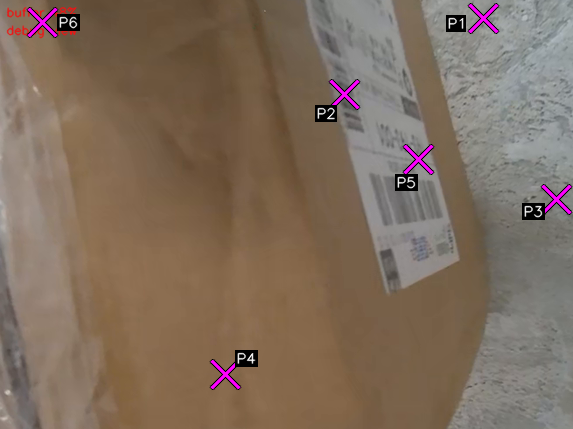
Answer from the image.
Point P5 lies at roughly 148 mm from the camera.
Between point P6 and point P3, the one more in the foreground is point P6.
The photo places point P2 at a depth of 107 mm.
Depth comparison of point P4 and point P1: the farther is point P1.
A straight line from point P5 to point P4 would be 81 mm long.
